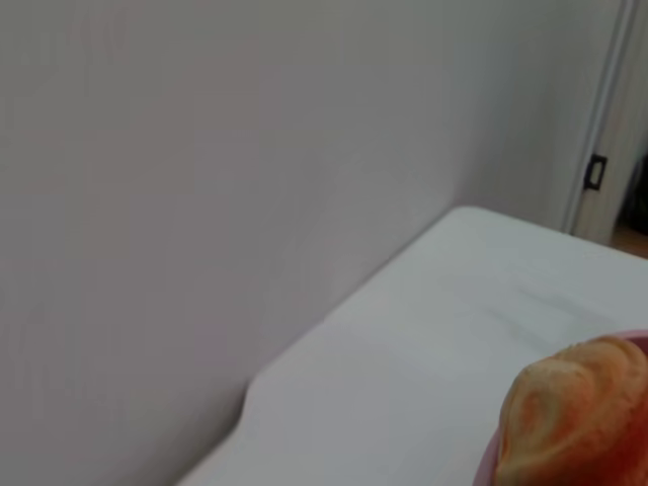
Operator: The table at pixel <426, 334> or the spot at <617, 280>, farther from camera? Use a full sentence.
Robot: Of the table at pixel <426, 334> and the spot at <617, 280>, the more distant from the viewpoint is the spot at <617, 280>.
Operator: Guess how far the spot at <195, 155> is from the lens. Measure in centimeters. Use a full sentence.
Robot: Looking through the camera, the spot at <195, 155> is about 34.9 centimeters away.
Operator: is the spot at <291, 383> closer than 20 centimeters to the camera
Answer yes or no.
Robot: No.
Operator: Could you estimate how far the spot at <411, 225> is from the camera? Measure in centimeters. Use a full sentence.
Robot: The spot at <411, 225> is at a depth of 64.4 centimeters.
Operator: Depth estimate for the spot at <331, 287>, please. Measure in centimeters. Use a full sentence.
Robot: The depth of the spot at <331, 287> is 53.6 centimeters.
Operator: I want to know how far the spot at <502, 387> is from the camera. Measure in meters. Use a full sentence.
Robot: The estimated depth of the spot at <502, 387> from the camera is 0.471 meters.
